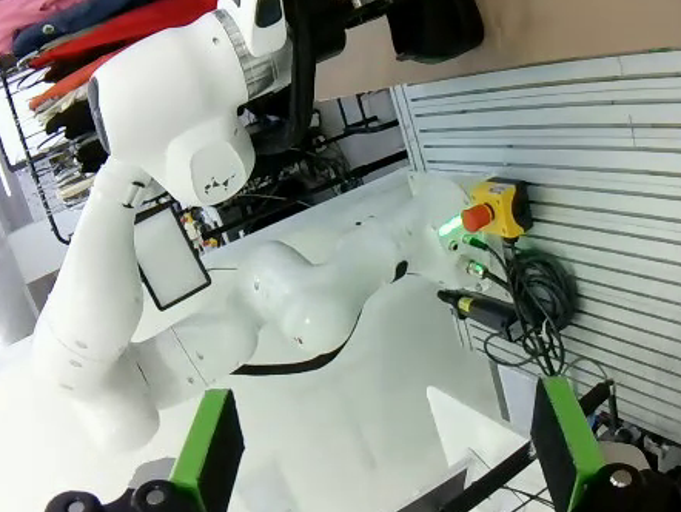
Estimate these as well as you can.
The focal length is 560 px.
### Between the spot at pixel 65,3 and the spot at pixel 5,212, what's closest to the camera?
the spot at pixel 65,3

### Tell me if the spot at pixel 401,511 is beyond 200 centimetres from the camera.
no

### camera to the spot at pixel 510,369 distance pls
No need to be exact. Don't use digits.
one hundred seven centimetres

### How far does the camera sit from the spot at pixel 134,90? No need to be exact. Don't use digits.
forty-two centimetres

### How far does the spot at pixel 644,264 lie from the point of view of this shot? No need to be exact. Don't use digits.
sixty-eight centimetres

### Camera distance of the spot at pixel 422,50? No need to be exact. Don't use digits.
fifty-six centimetres

